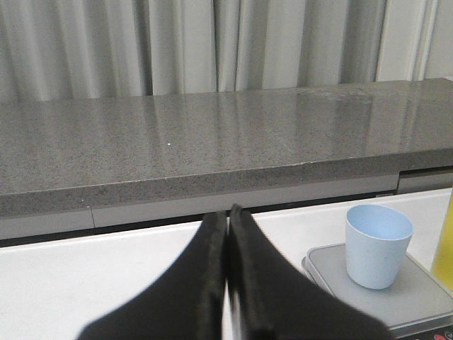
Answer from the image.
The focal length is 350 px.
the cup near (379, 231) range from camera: 18 inches
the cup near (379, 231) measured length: 4 inches
